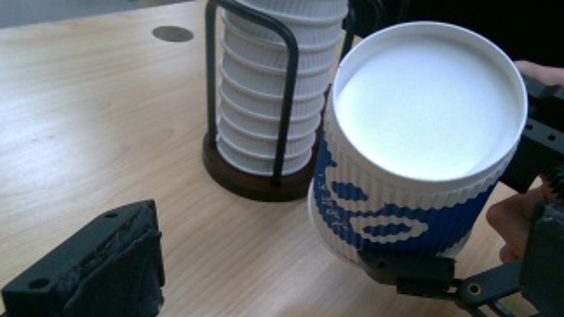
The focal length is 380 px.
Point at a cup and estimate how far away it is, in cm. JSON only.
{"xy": [427, 108], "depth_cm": 12.0}
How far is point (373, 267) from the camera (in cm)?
16.0
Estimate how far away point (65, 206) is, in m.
0.250
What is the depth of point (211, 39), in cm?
24.6
